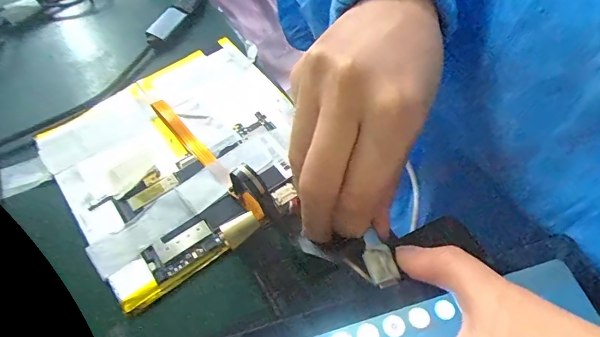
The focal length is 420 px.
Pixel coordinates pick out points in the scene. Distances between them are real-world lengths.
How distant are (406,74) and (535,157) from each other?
0.07 metres

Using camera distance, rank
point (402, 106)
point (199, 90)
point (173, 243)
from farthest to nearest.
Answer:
point (199, 90), point (173, 243), point (402, 106)

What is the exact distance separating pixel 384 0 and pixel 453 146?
76 millimetres

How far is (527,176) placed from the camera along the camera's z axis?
0.18 m

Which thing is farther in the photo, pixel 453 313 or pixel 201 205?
pixel 201 205

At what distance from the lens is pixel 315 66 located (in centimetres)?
15.9

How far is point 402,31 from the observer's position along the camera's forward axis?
0.555 ft

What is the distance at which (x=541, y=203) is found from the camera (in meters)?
0.18

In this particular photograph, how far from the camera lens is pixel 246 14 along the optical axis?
24.45 inches

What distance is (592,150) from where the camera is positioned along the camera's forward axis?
16.3 cm

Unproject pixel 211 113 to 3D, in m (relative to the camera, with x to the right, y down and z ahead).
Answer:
(-0.050, -0.032, 0.238)

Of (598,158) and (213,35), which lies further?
(213,35)

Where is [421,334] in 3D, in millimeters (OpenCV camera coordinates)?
(44, 60, 151)

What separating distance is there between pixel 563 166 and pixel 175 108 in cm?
19.7

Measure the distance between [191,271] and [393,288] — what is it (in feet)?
0.30

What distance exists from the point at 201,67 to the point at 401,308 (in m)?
0.18

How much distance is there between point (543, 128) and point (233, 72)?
0.562 ft

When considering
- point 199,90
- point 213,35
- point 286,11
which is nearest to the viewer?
point 199,90

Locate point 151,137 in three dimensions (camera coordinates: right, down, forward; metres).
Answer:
(-0.083, -0.018, 0.232)

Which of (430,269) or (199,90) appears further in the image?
(199,90)

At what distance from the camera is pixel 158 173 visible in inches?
8.61

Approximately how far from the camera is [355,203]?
0.533ft

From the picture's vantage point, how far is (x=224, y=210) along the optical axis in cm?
20.5
